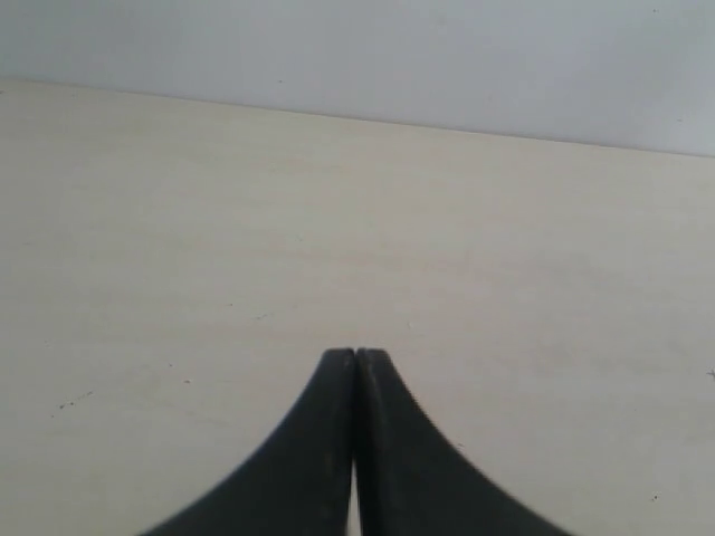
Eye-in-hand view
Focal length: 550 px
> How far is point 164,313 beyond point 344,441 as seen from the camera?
About 0.288 metres.
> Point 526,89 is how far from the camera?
About 0.677 metres.
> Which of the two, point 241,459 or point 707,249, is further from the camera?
Point 707,249.
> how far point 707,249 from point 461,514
About 0.575 metres.
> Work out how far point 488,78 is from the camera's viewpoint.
About 0.667 metres.
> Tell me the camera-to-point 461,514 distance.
About 0.062 metres.
